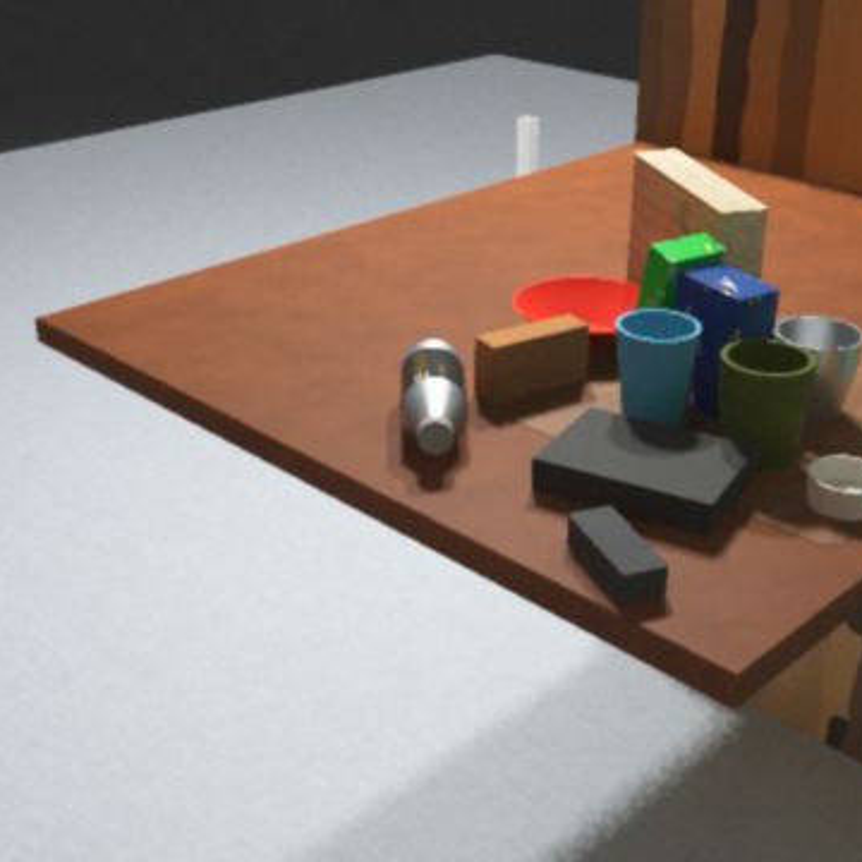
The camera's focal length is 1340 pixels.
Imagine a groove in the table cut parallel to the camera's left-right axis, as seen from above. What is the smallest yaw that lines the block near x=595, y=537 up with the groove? 70 degrees
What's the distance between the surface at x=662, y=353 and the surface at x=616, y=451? 3.8in
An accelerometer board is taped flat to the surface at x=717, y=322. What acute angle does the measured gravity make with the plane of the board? 0 degrees
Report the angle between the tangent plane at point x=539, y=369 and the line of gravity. 0 degrees
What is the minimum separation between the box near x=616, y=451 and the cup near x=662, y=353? 0.5in
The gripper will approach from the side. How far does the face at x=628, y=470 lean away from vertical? 88 degrees
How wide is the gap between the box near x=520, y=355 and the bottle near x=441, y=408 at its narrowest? 0.5in
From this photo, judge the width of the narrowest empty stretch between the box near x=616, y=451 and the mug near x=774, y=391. 0.3in
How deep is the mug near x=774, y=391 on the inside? 3.2in
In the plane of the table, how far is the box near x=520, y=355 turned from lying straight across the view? 31 degrees
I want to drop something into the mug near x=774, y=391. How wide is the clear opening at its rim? 2.6in
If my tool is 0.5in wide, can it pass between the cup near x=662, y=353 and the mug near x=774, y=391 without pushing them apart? yes
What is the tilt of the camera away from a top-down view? 63 degrees
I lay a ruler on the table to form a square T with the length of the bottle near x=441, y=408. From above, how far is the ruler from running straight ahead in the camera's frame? 89 degrees
